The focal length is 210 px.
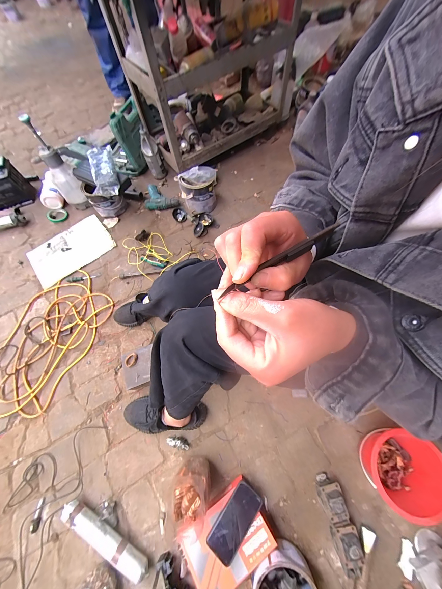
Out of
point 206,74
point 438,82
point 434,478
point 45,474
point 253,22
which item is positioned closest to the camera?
point 438,82

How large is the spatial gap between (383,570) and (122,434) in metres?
0.79

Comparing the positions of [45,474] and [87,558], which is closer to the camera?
[87,558]

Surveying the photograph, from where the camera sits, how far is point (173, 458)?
0.65 metres

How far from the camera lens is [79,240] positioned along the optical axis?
980 mm

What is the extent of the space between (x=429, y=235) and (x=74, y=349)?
3.268 ft

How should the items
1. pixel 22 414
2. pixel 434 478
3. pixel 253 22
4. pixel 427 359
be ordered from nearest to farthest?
pixel 427 359 < pixel 434 478 < pixel 22 414 < pixel 253 22

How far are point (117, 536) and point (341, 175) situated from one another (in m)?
0.95

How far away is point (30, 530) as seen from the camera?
23.27 inches

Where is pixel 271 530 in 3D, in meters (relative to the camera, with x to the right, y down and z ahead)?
(0.131, 0.614, 0.538)

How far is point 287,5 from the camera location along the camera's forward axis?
4.678 feet

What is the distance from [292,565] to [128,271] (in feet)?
3.35

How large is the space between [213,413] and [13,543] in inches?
25.49

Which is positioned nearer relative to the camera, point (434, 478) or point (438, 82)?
point (438, 82)

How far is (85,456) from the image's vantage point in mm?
654

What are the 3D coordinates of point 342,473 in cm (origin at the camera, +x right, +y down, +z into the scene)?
(35.6, 52.5, 60.7)

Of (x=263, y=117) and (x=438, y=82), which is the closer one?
(x=438, y=82)

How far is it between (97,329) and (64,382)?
0.675 ft

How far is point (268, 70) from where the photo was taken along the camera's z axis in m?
1.46

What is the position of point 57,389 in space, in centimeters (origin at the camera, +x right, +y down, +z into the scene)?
(-58.7, 33.9, 74.2)

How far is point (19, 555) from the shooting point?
57.4cm

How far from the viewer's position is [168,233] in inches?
38.80

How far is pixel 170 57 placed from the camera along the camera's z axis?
2.654 ft
